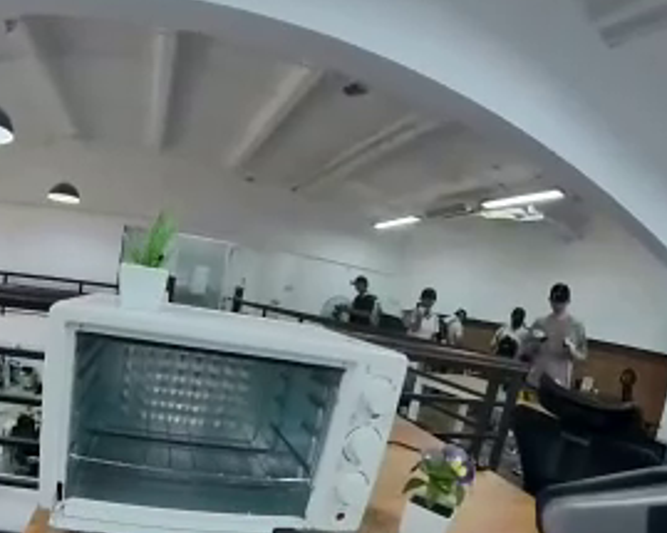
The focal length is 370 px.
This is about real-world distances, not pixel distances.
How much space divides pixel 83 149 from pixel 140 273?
5834 mm

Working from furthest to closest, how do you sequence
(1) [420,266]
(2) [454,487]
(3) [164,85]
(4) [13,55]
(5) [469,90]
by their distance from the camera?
(1) [420,266], (3) [164,85], (4) [13,55], (5) [469,90], (2) [454,487]

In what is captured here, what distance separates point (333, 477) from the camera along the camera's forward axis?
1.398ft

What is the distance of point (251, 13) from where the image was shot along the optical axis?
4.475 feet

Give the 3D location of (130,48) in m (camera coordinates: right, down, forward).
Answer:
(-1.851, -2.354, 3.318)

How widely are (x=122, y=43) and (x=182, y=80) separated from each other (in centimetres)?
85.5

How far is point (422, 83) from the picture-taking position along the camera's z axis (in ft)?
5.84

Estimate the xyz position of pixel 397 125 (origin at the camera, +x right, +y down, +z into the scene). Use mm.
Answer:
(812, -1686, 4728)

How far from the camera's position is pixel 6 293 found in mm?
925

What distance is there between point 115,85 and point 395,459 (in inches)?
186.92

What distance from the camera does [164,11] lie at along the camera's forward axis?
1.28 metres

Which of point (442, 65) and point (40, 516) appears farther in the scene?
point (442, 65)

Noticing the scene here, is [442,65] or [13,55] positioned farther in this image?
[13,55]

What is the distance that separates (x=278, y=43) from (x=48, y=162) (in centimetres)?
485.3

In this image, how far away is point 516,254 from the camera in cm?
576.1

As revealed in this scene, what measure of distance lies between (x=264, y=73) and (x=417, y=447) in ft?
13.42

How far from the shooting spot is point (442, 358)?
5.926ft

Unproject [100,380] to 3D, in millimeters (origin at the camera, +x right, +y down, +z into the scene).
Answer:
(-357, 172, 485)

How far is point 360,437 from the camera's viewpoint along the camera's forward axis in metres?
0.43

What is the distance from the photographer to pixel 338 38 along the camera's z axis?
1530 millimetres

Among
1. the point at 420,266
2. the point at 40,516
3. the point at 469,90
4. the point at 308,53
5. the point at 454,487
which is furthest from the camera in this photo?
the point at 420,266

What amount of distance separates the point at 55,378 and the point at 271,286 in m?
5.79
